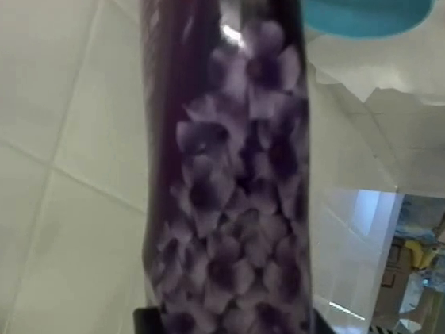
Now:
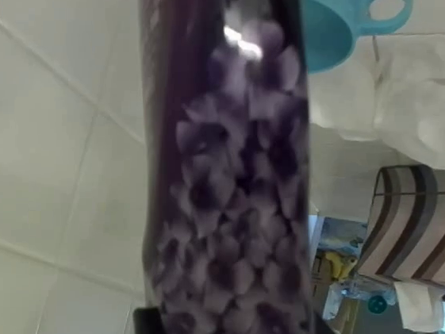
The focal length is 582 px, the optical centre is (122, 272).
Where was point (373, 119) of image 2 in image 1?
out of view
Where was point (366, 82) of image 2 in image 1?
out of view
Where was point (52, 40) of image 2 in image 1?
hidden
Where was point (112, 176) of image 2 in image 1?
hidden
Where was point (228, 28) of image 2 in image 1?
moved
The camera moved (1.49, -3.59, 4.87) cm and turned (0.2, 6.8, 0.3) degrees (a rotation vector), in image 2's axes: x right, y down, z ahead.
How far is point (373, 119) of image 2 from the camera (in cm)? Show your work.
In image 1: out of view, so can't triangulate
Estimated depth ~ 47.6 cm
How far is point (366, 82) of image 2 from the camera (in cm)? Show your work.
In image 1: out of view, so can't triangulate
Estimated depth ~ 45.3 cm
